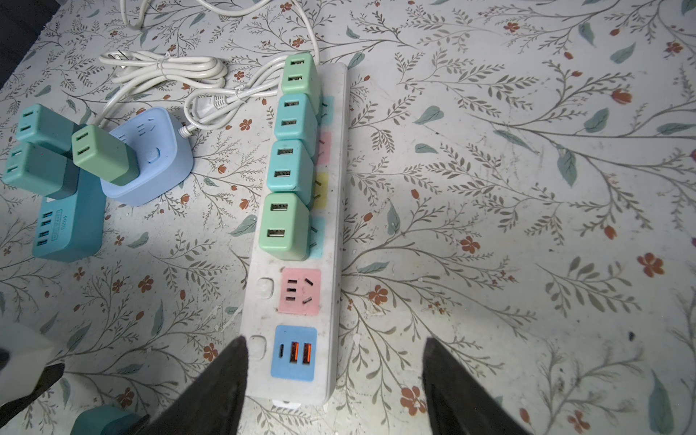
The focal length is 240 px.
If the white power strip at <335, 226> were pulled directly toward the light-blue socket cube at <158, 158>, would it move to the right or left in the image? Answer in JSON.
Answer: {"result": "left"}
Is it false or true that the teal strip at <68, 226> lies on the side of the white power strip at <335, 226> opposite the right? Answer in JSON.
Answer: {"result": "true"}
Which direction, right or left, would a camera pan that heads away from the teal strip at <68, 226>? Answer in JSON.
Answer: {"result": "right"}
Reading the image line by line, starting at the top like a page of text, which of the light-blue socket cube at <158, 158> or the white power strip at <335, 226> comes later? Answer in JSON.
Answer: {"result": "the white power strip"}
